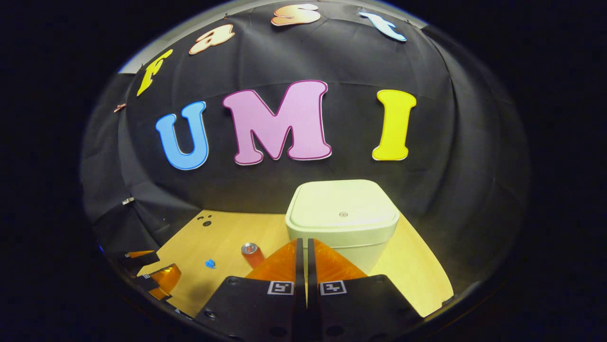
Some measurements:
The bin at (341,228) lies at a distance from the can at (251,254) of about 301 millimeters.
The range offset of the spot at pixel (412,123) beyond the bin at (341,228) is 211 millimeters.
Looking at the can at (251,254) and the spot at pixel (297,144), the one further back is the spot at pixel (297,144).
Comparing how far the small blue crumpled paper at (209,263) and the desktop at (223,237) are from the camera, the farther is the desktop.
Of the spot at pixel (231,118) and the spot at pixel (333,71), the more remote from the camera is the spot at pixel (231,118).
